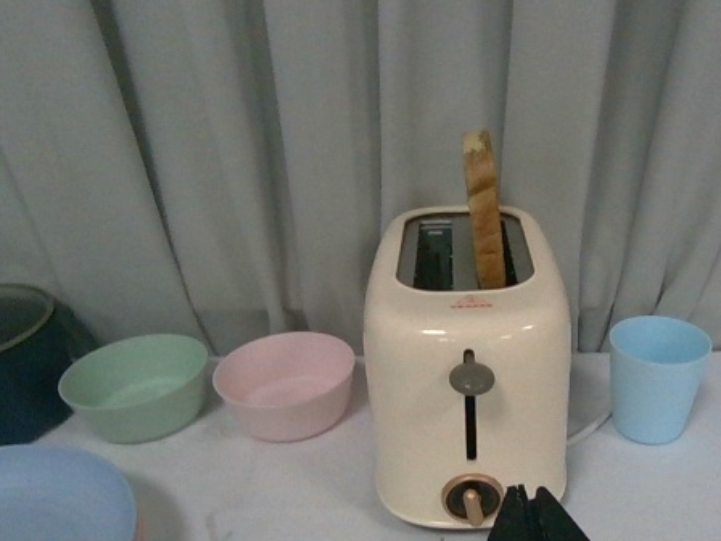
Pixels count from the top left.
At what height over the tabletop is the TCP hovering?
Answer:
258 mm
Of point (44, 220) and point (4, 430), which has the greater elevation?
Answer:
Point (44, 220)
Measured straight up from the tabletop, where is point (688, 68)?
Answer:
264 mm
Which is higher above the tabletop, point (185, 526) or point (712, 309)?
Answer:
Point (712, 309)
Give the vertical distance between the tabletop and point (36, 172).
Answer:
195 mm
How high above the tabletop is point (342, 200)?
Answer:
167 mm
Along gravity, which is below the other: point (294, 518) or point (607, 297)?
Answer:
Point (294, 518)
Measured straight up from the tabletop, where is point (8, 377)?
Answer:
61 mm
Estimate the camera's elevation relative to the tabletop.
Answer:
330 mm
